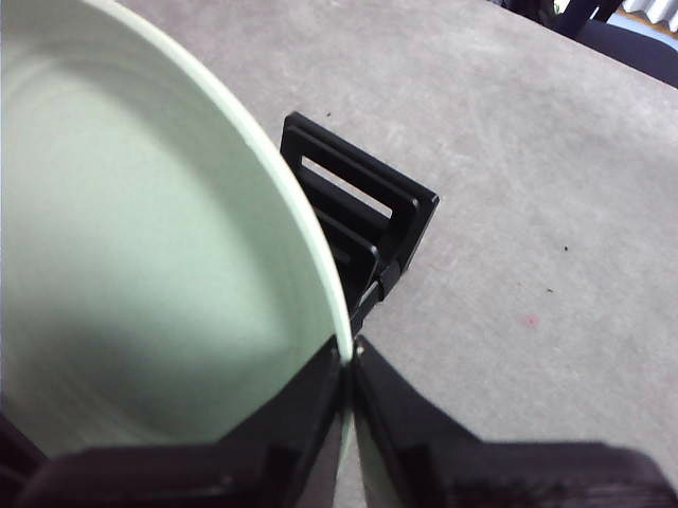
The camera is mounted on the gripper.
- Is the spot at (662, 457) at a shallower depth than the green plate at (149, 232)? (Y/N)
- N
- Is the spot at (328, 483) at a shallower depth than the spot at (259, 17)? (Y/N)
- Y
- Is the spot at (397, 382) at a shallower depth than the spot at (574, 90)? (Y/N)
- Y
